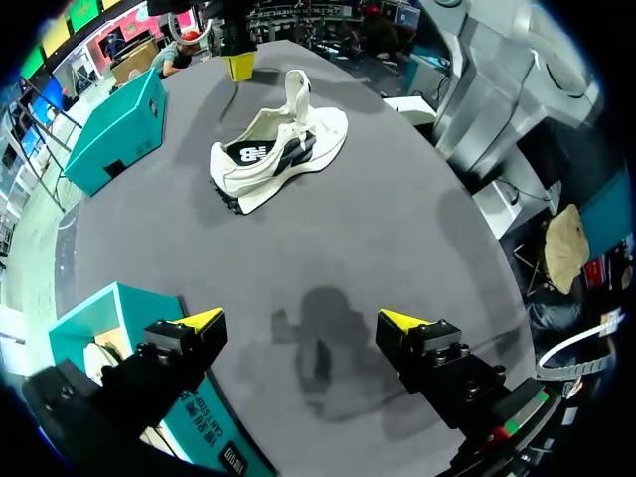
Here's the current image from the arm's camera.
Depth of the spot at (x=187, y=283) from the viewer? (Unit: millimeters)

293 mm

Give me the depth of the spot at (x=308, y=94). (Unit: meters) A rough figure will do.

0.25 m

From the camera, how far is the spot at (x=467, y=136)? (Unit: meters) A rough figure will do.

0.52 m

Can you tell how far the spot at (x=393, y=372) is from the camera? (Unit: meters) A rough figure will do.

0.25 m

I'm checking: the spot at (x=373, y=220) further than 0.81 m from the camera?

No

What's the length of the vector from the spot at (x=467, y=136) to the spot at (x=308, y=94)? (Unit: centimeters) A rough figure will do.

63 cm

